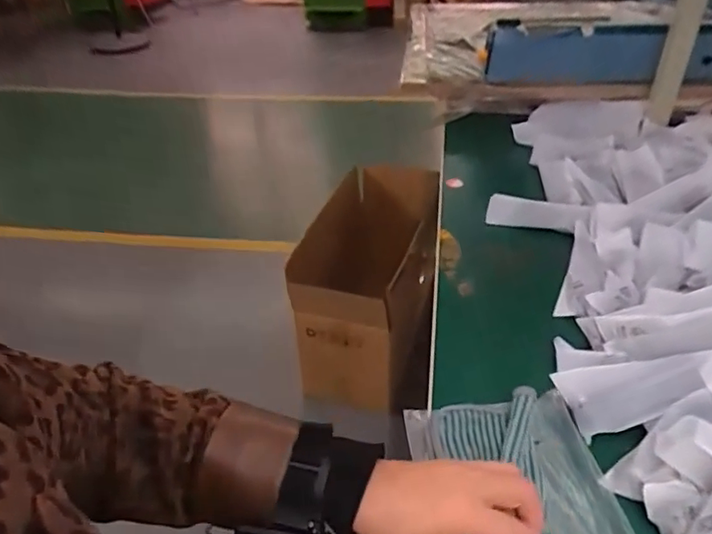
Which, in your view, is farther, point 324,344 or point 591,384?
point 324,344

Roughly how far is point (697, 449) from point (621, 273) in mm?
237

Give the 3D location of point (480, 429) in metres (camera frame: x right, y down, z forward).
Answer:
(0.105, 0.138, 0.468)

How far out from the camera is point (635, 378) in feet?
1.522

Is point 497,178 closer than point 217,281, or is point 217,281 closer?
point 497,178

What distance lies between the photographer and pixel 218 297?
7.005 feet

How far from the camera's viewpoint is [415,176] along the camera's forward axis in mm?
1609

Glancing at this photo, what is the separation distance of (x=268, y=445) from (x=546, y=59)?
80.6 centimetres

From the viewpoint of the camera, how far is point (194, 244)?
2.026 metres

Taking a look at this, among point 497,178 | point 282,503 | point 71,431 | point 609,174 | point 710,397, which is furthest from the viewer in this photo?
point 497,178

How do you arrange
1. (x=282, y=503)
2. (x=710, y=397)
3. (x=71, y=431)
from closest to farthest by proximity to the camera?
1. (x=71, y=431)
2. (x=282, y=503)
3. (x=710, y=397)

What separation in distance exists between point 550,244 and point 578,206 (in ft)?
0.188

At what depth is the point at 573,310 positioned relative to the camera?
0.566 metres

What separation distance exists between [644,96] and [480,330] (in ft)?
1.613

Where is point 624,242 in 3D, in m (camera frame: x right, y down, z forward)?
(0.303, -0.028, 0.622)

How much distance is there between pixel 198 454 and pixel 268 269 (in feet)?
5.620

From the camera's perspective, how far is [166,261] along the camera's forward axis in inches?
80.39

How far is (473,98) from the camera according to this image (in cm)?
94.9

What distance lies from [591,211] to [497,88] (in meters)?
0.364

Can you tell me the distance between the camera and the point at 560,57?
911mm

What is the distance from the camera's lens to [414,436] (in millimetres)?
481

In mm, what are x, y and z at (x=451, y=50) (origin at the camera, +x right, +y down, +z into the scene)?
(176, -400, 1021)
